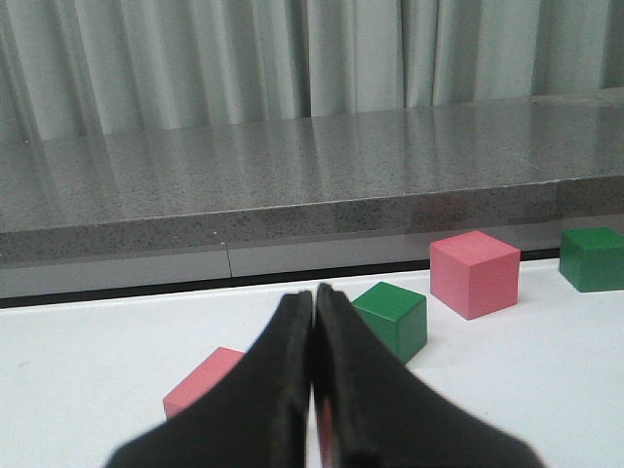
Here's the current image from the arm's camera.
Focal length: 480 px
**Question:** distance left right from fingers to the green cube @ (392, 319)?
**Answer:** right 6.8 centimeters

**Question:** What is the remaining forward travel for the fingers to reach the green cube @ (392, 319)?
**Answer:** around 23.6 centimeters

